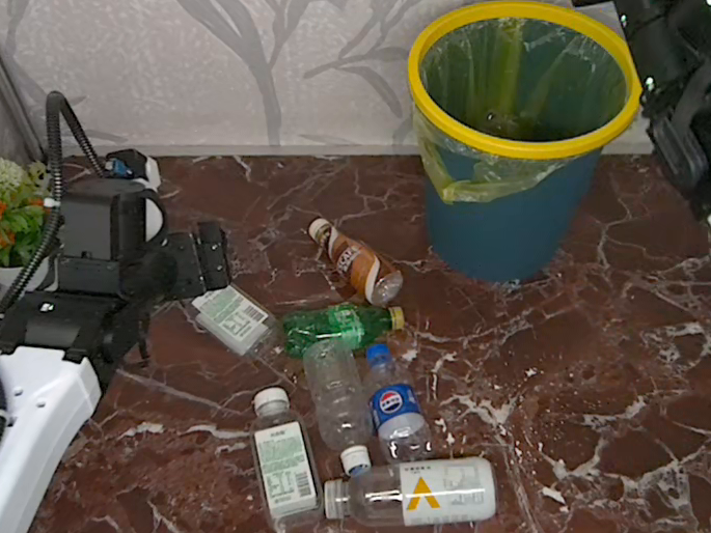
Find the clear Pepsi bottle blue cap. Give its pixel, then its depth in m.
(403, 430), 0.872 m
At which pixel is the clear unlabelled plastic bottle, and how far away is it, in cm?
(336, 373), 92.8 cm
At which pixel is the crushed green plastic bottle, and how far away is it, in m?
(336, 324), 0.994 m
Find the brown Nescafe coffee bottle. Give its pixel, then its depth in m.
(358, 275), 1.025 m
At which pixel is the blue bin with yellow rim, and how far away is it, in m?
(507, 205), 0.892 m
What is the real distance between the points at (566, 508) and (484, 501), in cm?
12.2
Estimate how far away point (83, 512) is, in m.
0.874
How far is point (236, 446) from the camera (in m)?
0.923
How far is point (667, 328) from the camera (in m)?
1.037
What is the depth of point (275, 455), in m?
0.876
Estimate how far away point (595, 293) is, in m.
1.073
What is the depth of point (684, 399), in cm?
96.7
